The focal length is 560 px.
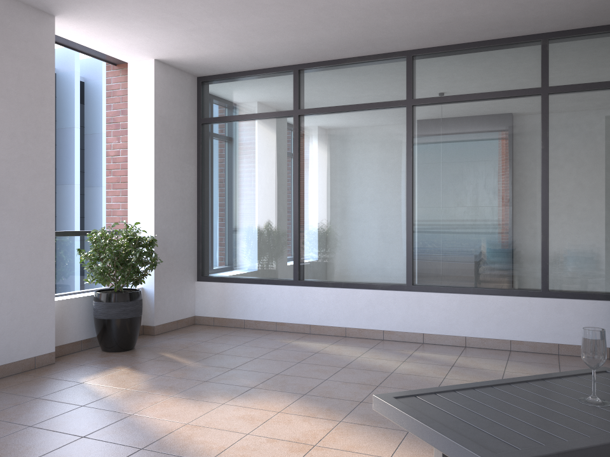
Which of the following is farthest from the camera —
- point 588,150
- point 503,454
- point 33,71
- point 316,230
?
point 316,230

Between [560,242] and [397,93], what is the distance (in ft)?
6.89

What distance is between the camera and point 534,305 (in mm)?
5129

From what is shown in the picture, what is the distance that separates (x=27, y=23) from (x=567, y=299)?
16.7ft

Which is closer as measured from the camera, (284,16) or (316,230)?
(284,16)

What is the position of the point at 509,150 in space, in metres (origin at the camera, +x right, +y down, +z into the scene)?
(1.90, -0.72, 5.27)

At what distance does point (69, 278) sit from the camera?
17.3 feet

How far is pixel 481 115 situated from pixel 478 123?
7 centimetres

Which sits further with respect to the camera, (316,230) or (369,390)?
(316,230)

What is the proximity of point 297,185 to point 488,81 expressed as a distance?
2178mm

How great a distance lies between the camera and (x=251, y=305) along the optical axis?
6.27 meters

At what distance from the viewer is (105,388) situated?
3.96 meters

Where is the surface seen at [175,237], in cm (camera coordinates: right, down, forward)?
(-143, 10, 622)

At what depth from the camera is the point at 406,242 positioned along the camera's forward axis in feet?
18.5

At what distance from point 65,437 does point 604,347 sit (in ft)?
8.83

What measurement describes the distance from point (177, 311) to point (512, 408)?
469cm

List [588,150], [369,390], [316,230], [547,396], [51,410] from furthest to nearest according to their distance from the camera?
[316,230]
[588,150]
[369,390]
[51,410]
[547,396]

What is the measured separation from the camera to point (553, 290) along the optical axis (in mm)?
5128

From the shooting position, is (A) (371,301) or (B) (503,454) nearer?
(B) (503,454)

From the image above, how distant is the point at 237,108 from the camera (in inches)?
252

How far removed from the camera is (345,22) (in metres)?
4.84

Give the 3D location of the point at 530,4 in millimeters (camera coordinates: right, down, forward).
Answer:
(1779, -1770, 4469)

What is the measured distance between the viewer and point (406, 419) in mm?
2032
